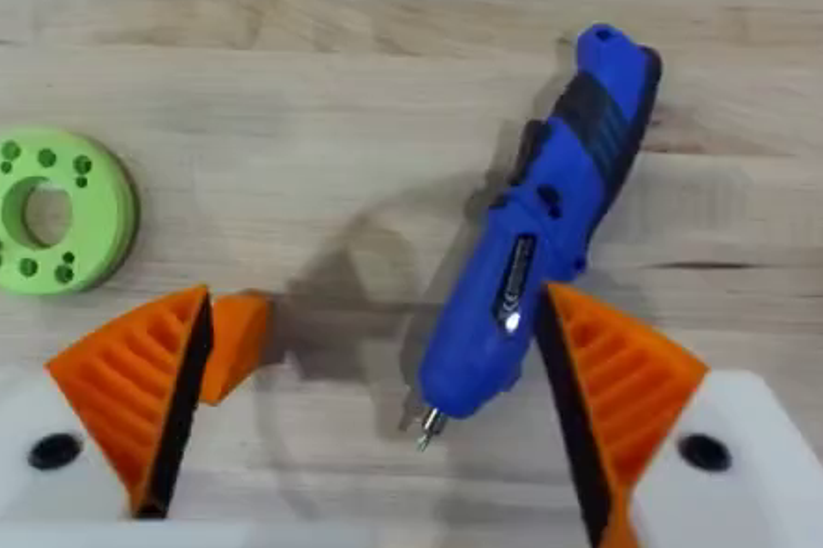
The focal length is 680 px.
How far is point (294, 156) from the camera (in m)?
0.364
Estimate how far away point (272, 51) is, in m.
0.363
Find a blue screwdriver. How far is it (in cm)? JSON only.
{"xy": [541, 242], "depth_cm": 31.9}
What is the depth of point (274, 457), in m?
0.369
